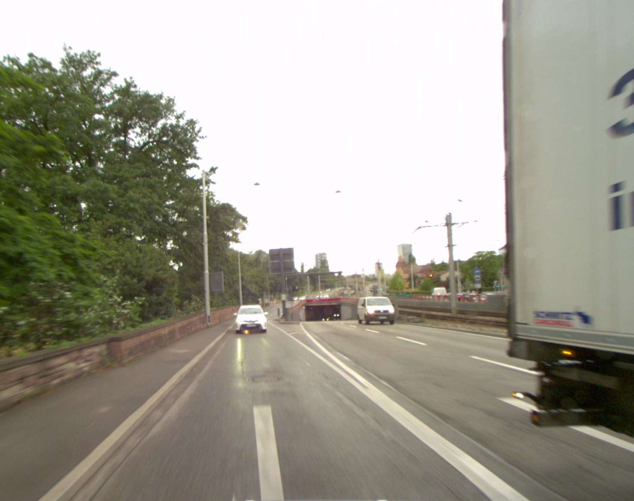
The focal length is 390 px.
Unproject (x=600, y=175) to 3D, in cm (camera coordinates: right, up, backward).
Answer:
(161, 40, -272)

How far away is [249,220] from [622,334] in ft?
214

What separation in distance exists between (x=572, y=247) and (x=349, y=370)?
6402 mm

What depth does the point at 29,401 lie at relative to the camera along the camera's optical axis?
5364mm

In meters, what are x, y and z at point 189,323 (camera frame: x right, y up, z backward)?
(-6.89, -3.85, -19.80)

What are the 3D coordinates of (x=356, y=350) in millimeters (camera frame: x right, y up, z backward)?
(1090, -3046, -11976)

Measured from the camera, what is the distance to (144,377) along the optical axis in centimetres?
786

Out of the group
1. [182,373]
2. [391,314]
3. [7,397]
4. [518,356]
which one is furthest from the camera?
[391,314]

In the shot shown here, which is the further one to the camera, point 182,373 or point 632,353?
point 182,373

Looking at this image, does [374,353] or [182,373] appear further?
[374,353]

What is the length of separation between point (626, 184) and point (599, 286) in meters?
0.58

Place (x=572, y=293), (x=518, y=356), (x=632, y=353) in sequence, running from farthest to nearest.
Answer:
1. (x=518, y=356)
2. (x=572, y=293)
3. (x=632, y=353)

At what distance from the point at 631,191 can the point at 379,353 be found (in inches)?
366

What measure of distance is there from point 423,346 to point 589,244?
1042 centimetres

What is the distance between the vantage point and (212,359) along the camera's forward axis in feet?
37.0

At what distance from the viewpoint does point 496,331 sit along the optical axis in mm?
3645

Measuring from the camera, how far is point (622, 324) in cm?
251

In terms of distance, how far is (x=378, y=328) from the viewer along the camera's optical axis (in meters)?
20.4

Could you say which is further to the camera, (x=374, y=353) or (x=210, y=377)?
(x=374, y=353)

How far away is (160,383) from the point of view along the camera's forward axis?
7.29m

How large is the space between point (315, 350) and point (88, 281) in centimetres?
714

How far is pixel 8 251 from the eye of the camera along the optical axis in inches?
302

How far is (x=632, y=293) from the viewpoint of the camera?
2455mm
